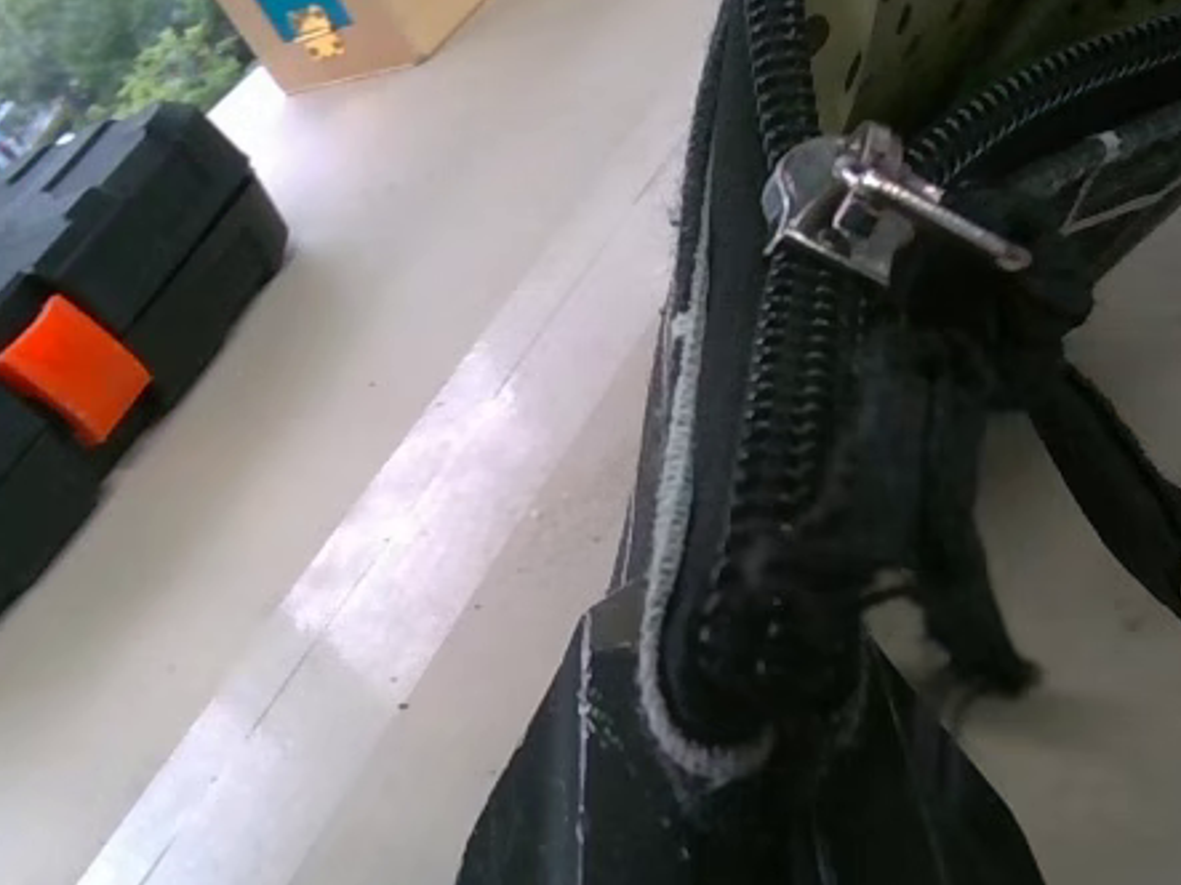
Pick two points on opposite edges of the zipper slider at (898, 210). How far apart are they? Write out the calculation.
Physical span: about 1.8 cm
Edges: (773, 172), (1028, 251)
Span in the image = sqrt((1028 - 773)^2 + (251 - 172)^2) = 267 px
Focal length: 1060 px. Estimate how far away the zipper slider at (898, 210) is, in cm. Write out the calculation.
Depth = focal length * physical span / span in the image = 1060 * 1.8 / 267 = 7.1 cm
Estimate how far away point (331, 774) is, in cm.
18.8
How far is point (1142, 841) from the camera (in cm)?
12.0
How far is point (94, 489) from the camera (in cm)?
29.6
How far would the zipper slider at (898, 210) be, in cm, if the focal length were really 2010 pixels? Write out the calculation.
Depth = focal length * physical span / span in the image = 2010 * 1.8 / 267 = 13.6 cm
